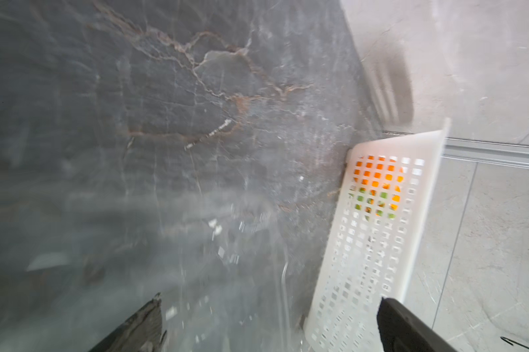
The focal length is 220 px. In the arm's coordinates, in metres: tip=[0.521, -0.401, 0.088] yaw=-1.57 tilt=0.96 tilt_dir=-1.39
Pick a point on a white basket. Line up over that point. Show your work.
White basket: at (385, 260)
Spot straight below the gripper: (183, 261)
Gap right in the image ≈ 0.192 m
Gap up in the image ≈ -0.075 m
Image right, in the arm's axes = (cos(yaw), sin(yaw)) = (cos(-1.57), sin(-1.57)) = (0.001, -1.000)
Image up, in the arm's axes = (-sin(yaw), cos(yaw)) = (1.000, 0.001)
Move = gap right * image right + gap up * image up = 0.192 * (0.001, -1.000) + (-0.075) * (1.000, 0.001) = (-0.075, -0.192) m
Target = tip + move = (0.521, -0.401) + (-0.075, -0.192) = (0.446, -0.593) m
Length of the move = sqrt((-0.075)^2 + (-0.192)^2) = 0.206 m
Lined up before the move (within 0.02 m)? 0.206 >= 0.02, so no
